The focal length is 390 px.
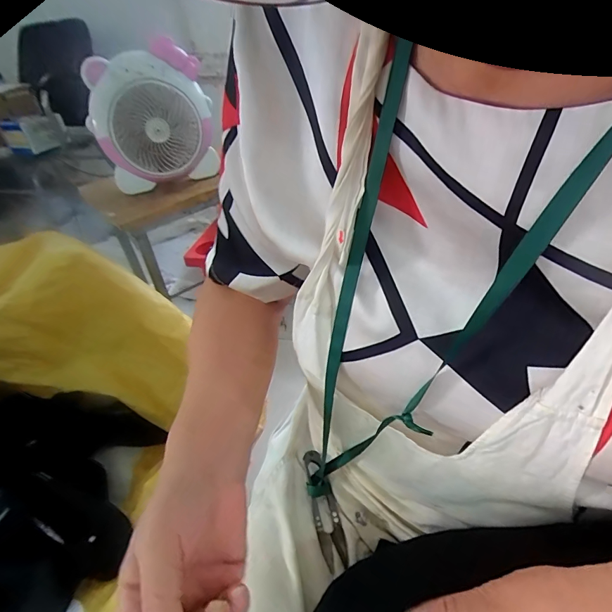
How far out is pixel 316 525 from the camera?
362 millimetres

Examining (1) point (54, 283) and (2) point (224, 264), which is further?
(1) point (54, 283)

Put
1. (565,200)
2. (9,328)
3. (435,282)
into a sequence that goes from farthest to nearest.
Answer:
(9,328) → (435,282) → (565,200)

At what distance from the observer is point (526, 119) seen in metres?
0.152

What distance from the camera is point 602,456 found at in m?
0.194

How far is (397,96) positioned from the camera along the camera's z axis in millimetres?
184

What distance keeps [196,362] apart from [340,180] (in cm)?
20.7

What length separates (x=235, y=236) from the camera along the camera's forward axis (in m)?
0.340

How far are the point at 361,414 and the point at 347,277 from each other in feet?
0.397

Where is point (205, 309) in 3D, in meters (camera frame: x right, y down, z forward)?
(-0.095, 0.004, 0.371)

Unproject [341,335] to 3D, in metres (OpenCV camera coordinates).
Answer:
(0.023, 0.019, 0.256)

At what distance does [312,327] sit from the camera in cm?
26.0

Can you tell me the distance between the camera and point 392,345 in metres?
0.238

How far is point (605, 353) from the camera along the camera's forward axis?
0.558 ft

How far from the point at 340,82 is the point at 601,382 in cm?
18.9

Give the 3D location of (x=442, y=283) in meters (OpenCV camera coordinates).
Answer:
(0.077, -0.013, 0.222)

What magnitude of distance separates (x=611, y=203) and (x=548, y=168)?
0.027 meters

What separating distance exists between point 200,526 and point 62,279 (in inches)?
27.77

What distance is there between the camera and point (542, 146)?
152 millimetres

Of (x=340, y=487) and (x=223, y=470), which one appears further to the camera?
(x=340, y=487)

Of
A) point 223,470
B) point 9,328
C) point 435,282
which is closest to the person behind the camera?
point 435,282

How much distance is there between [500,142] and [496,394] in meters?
0.132
